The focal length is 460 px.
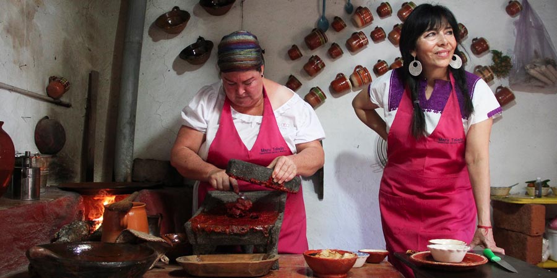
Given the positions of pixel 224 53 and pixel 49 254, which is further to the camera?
pixel 224 53

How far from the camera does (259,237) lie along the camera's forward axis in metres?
1.85

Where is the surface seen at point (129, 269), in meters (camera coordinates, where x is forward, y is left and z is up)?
(1.41, 0.45, -0.40)

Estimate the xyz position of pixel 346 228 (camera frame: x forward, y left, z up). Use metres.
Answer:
(4.04, -0.59, -0.78)

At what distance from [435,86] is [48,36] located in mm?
2640

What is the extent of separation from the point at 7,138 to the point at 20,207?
35cm

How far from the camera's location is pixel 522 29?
4086 mm

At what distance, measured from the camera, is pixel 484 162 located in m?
2.35

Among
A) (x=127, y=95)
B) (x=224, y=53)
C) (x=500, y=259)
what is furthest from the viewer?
(x=127, y=95)

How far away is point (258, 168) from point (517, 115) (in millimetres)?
3077

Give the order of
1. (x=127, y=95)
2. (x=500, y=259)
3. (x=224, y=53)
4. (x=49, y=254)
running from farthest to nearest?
(x=127, y=95), (x=224, y=53), (x=500, y=259), (x=49, y=254)

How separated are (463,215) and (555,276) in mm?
999

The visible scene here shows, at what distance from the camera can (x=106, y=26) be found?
4066mm

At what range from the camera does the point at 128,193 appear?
331cm

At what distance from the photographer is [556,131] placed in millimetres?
4207

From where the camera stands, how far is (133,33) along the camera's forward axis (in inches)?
151

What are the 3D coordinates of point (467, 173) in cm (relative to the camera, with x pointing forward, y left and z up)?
(256, -104, -19)

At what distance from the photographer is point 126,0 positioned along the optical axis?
4.14m

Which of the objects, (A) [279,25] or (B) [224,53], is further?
(A) [279,25]

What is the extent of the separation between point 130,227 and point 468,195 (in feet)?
5.85

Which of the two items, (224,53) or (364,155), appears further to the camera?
(364,155)

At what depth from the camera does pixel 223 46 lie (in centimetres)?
244

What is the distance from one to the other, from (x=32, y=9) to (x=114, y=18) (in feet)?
3.47
